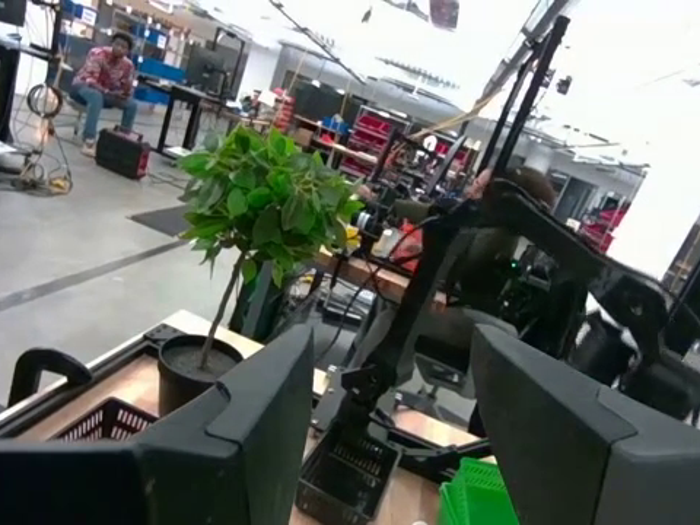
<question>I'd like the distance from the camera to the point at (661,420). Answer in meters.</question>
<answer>0.062 meters</answer>
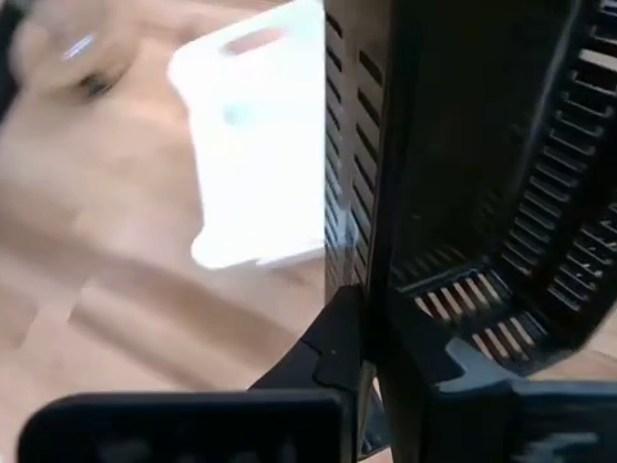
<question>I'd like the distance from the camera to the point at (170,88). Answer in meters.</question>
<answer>0.455 meters</answer>
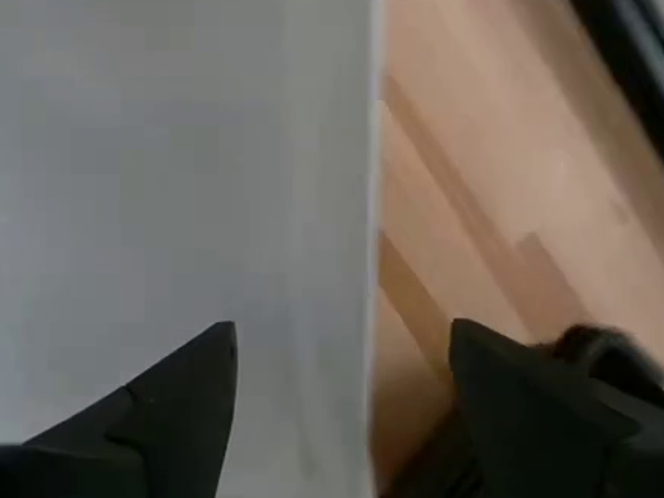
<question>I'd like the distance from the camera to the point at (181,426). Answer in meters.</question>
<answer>0.066 meters</answer>
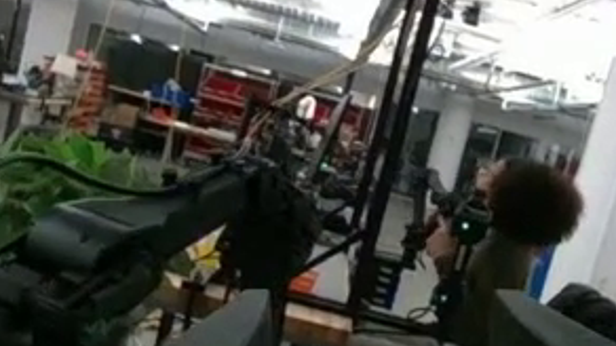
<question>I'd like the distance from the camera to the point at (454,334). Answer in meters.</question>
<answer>1.948 meters</answer>
